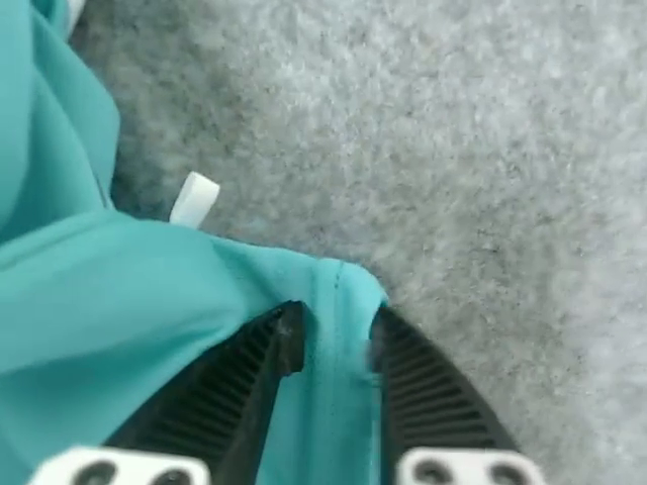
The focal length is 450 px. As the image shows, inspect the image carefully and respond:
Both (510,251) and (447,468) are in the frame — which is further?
(510,251)

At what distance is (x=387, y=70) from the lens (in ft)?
0.385

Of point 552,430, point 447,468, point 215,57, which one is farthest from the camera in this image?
point 552,430

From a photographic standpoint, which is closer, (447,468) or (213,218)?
(447,468)

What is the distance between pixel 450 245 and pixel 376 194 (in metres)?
0.025

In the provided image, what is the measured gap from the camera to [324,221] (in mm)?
117

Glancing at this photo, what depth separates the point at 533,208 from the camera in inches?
5.01

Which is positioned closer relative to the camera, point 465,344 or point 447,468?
point 447,468

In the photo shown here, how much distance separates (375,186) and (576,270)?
0.064 m

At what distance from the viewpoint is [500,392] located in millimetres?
130

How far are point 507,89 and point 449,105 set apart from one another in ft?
0.057

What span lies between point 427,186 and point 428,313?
3.5 centimetres

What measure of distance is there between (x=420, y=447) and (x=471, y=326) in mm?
53

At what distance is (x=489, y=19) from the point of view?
0.121m

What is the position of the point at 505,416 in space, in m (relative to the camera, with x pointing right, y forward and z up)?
(0.049, 0.131, -0.050)

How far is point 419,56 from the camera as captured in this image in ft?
0.389

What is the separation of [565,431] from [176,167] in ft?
0.431

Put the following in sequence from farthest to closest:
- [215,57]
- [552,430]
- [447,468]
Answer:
[552,430]
[215,57]
[447,468]

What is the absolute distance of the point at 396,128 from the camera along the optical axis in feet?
0.390

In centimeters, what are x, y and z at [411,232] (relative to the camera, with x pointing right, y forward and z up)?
(2.1, 12.2, 0.3)

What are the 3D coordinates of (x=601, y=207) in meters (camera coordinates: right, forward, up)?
(0.076, 0.131, 0.010)

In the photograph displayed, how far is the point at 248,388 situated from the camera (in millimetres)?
96

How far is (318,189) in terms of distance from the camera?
0.117 meters
